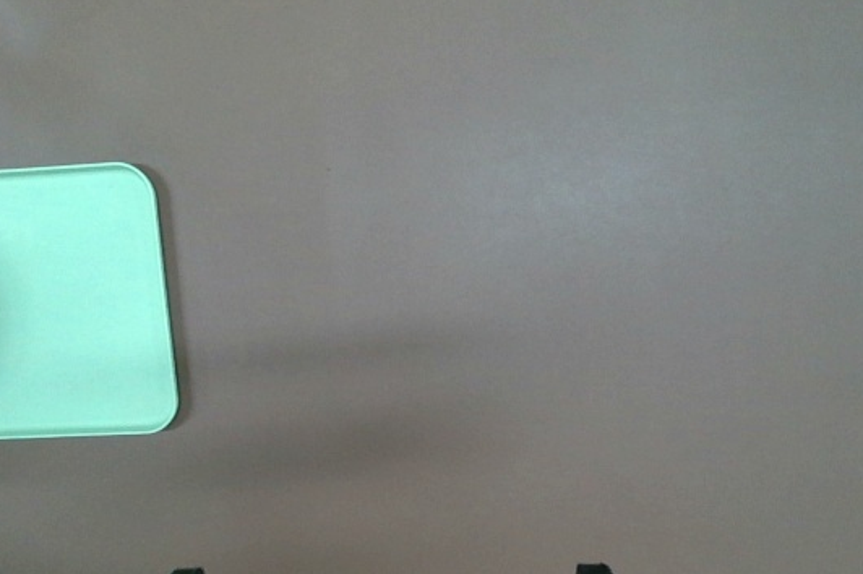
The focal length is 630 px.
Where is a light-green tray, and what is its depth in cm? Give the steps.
Position in the image: (42, 320)
Opposite edges: (34, 169), (45, 436)
Apparent span = √((45 − 34)² + (436 − 169)²) = 267 px
Real span ≈ 26.8 cm
Distance from the camera = focal length × real span / apparent span = 630 × 26.8 / 267 = 63.2 cm
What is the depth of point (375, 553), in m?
0.645
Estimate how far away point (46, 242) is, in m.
0.611
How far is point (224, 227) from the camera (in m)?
0.603
